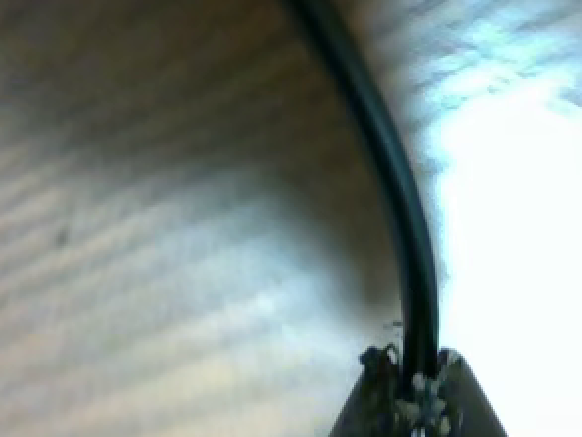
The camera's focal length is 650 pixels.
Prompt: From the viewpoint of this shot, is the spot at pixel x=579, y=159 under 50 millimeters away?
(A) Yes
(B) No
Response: B

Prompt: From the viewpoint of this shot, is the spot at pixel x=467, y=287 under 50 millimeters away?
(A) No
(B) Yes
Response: A

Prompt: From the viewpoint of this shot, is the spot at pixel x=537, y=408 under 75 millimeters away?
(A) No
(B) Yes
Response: A

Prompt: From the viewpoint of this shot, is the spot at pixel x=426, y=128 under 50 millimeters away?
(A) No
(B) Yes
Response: A

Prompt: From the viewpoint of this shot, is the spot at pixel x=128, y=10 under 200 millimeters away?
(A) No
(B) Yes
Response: B

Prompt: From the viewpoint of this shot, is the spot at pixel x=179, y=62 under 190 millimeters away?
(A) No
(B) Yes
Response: B

